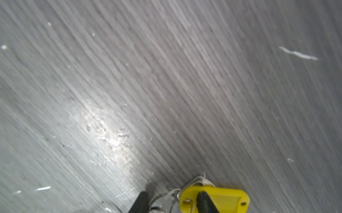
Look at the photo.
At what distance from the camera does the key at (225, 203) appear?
About 3.8 inches
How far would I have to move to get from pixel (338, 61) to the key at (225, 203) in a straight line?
About 4.1 inches
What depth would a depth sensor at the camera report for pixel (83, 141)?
About 3.5 inches
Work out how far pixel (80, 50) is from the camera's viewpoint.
About 3.2 inches
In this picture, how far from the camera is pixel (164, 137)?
About 3.5 inches
